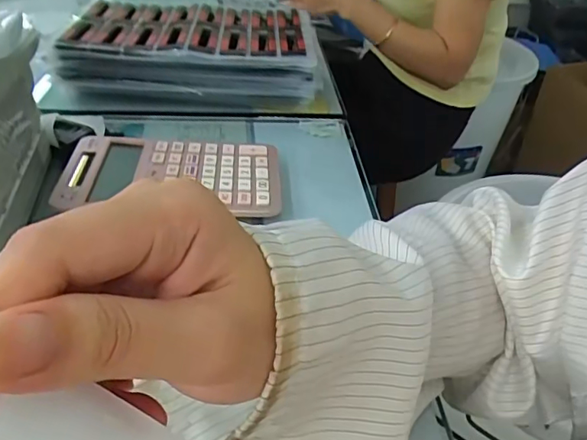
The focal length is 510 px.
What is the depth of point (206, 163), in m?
0.437
